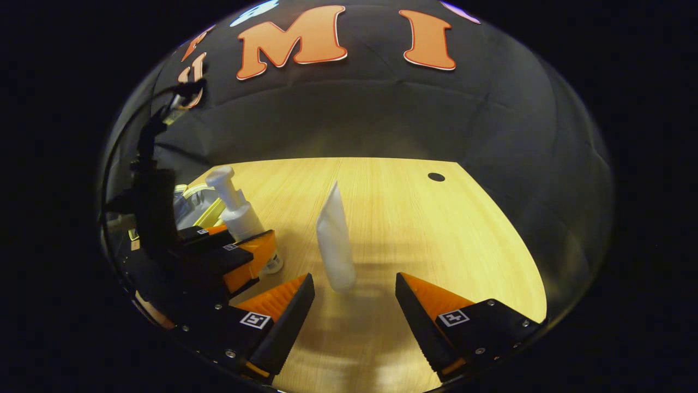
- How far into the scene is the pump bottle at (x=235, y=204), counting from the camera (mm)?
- Roughly 170mm from the viewpoint.
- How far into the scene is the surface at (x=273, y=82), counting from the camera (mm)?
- Roughly 391mm from the viewpoint.
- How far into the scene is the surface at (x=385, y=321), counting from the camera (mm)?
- Roughly 176mm from the viewpoint.
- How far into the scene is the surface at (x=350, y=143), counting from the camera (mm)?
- Roughly 572mm from the viewpoint.
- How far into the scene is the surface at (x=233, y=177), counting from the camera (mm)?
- Roughly 569mm from the viewpoint.
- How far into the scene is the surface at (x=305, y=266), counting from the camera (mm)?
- Roughly 262mm from the viewpoint.
